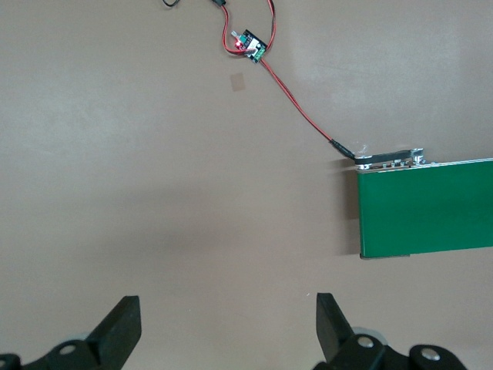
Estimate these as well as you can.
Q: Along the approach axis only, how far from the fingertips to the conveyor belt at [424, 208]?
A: About 33.1 cm.
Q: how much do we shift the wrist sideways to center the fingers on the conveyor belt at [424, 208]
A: 30.1 cm to the right.
